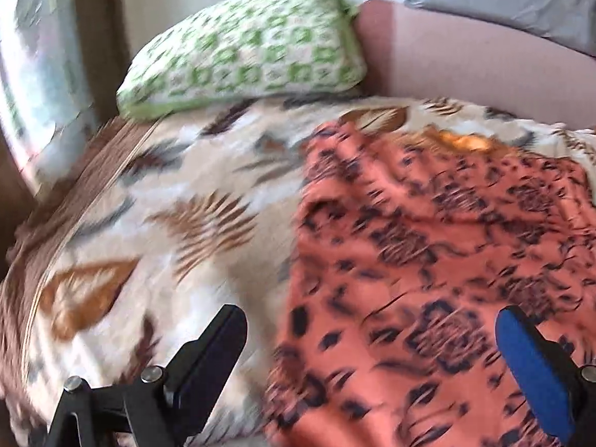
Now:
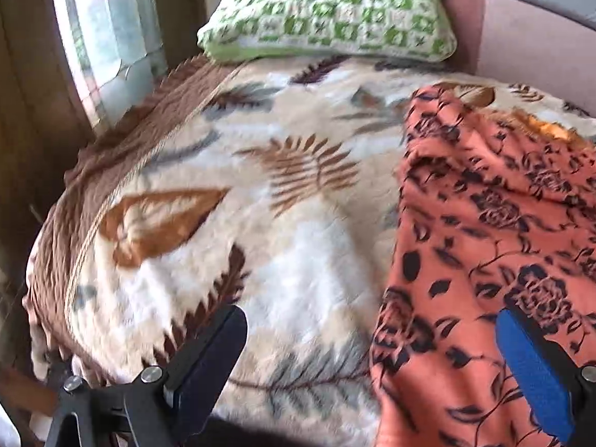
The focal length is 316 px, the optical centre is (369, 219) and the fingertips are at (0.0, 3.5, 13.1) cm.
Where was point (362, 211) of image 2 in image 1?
[253, 269]
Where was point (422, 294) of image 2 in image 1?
[312, 349]
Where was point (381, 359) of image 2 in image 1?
[275, 417]
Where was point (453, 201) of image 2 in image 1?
[348, 243]
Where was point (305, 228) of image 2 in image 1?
[198, 294]
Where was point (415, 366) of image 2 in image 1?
[310, 421]
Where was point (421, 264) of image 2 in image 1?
[310, 319]
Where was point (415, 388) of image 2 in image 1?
[312, 443]
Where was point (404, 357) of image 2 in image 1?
[296, 413]
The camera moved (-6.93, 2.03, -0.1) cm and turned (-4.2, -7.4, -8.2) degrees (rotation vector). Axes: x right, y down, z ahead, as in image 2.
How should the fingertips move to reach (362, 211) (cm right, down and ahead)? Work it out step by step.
Match in image 1: (253, 269)
Lens distortion: too large to triangulate
Depth ≈ 29.6 cm
Right of the camera = (x − centre x) × depth / focal length = (362 − 369) × 29.6 / 316 = -0.7 cm
Down from the camera = (y − centre y) × depth / focal length = (211 − 219) × 29.6 / 316 = -0.7 cm
Offset = (right, down, depth) − fingertips = (-0.7, -0.7, 29.6) − (0.0, 3.5, 13.1) = (-0.7, -4.2, 16.5) cm
Is that point where the fingertips would close? no
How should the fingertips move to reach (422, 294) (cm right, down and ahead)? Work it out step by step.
Match in image 1: (312, 349)
Lens distortion: too large to triangulate
Depth ≈ 24.4 cm
Right of the camera ≈ 4.2 cm
Down from the camera ≈ 6.0 cm
Offset = (right, down, depth) − fingertips = (4.2, 6.0, 24.4) − (0.0, 3.5, 13.1) = (4.2, 2.5, 11.3) cm
Is that point where the fingertips would close? no
